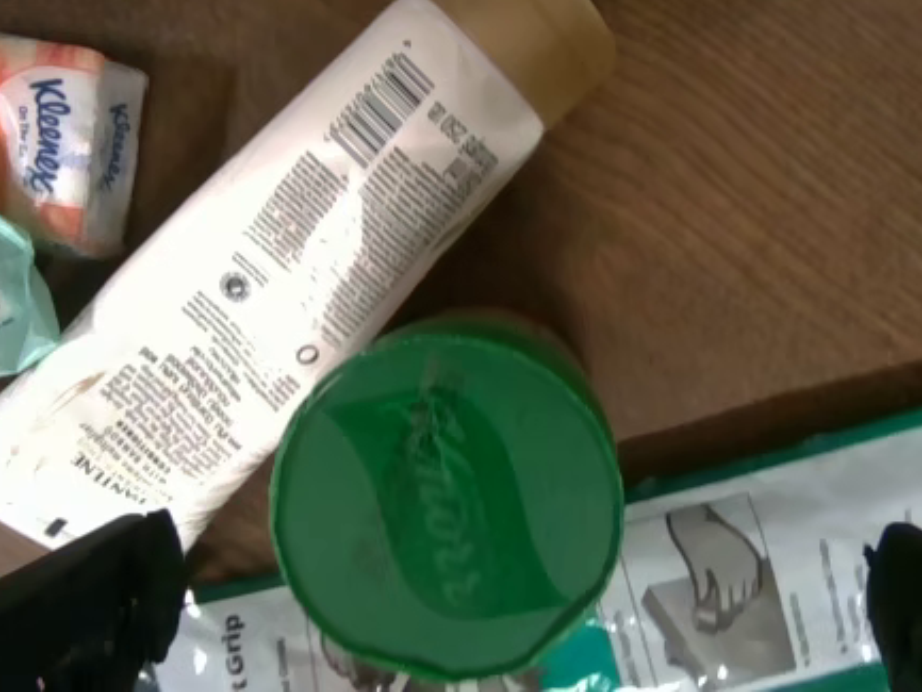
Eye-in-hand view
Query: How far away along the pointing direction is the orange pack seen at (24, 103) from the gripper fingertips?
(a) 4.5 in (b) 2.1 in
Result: a
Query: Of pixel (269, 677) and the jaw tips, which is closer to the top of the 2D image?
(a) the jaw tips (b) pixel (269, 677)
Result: a
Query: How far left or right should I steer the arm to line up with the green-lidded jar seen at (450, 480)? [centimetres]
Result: 1.0 cm left
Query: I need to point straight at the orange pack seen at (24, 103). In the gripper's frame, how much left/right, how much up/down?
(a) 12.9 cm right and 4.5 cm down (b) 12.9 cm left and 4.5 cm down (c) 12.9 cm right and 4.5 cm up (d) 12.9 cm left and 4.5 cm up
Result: d
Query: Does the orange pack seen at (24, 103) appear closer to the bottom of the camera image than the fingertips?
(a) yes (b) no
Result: b
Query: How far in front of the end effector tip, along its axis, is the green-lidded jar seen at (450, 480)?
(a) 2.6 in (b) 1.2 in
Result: b
